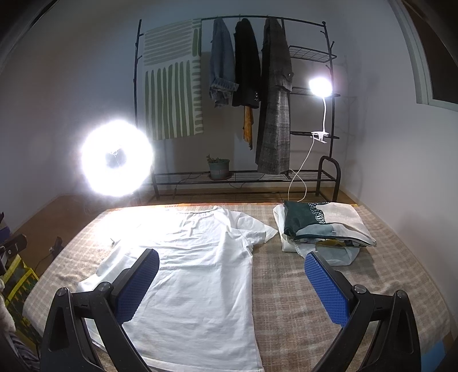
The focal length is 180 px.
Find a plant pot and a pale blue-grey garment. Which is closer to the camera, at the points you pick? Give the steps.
Plant pot: at (218, 169), depth ~ 120.8 cm
Pale blue-grey garment: at (223, 85), depth ~ 79.3 cm
Depths: 79.3 < 120.8
Answer: pale blue-grey garment
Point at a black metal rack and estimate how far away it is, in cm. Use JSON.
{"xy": [318, 174], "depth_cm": 141.6}
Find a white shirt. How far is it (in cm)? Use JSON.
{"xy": [191, 322], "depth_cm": 25.9}
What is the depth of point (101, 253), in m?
0.427
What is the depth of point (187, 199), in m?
1.457
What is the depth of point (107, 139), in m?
0.547
